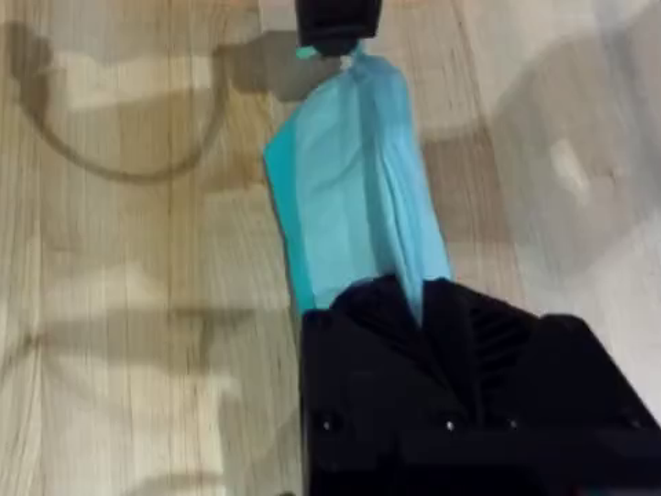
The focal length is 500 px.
Measured from the camera, the point at (360, 237) is 8 inches away.
The range from the camera to the point at (251, 32) is 13 inches.
The range from the camera to the point at (75, 44) is 12 inches.
The camera is separated from the point at (464, 170) by 13 inches.
Measured from the camera, the point at (189, 228) is 11 inches away.
Measured in 3D, the distance from the point at (360, 237) to the point at (251, 32) is 7 inches.
